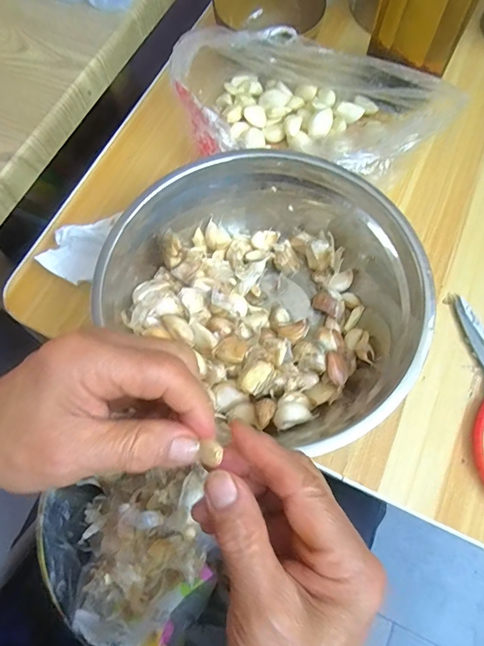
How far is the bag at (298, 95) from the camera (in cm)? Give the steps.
Endpoints: (170, 57), (462, 106)
Actual size ≈ 29.1 cm
Size in pixels = sqrt((462 - 170)^2 + (106 - 57)^2) = 296 px
Focal length ≈ 420 px
Distance from the camera = focal length * actual size / size in pixels = 420 * 29.1 / 296 = 41.3 cm
